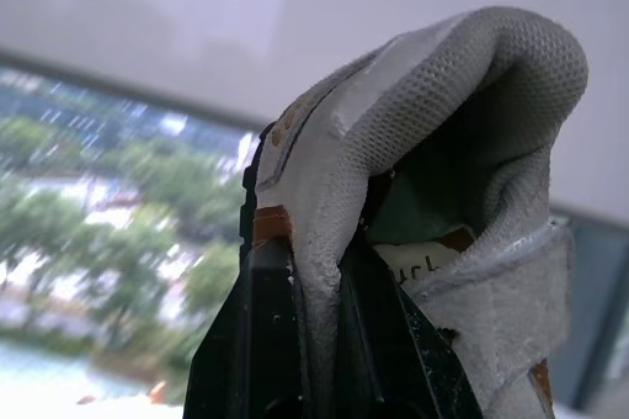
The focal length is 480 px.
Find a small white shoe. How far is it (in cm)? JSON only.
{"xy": [469, 266], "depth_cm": 8.3}
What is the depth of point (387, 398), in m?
0.06
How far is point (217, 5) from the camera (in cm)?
67.4
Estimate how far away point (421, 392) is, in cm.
6.1
